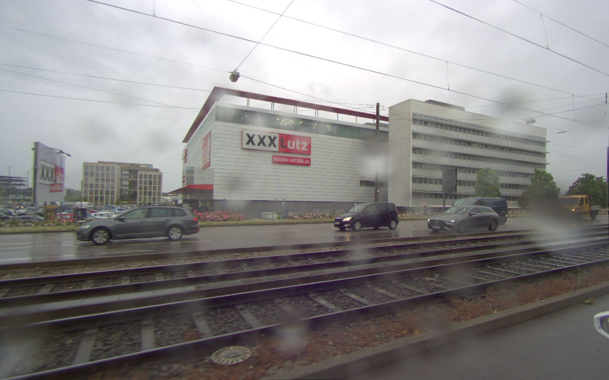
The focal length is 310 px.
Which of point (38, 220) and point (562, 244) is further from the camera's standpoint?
point (38, 220)

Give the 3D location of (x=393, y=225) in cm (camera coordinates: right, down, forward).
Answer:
(521, 190, 1870)

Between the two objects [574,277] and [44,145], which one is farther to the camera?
[44,145]

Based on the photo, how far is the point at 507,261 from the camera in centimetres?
880

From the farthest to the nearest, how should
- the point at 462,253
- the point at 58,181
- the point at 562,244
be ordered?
1. the point at 58,181
2. the point at 562,244
3. the point at 462,253

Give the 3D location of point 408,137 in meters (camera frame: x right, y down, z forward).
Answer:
(24.18, -12.61, 74.34)

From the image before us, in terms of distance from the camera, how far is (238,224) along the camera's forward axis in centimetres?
2404

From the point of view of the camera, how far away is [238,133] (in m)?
72.8

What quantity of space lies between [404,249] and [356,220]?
6.71 meters

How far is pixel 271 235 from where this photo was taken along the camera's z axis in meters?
14.5

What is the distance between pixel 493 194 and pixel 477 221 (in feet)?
114

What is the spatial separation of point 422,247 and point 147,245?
10658 mm

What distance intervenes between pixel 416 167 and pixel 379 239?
67.7m

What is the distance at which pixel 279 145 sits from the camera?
252ft

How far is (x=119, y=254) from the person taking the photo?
12.1m

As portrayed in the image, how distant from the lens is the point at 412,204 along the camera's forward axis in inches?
2939

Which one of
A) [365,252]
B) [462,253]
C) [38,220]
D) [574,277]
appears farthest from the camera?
[38,220]

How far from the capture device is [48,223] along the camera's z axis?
2277 centimetres

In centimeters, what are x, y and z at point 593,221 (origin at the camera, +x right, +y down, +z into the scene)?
(1976, 195, 2149)

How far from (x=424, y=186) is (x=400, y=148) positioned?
1084 cm

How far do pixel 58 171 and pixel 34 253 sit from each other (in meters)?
22.9

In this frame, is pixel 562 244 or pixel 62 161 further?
pixel 62 161

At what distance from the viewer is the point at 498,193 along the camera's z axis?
1828 inches
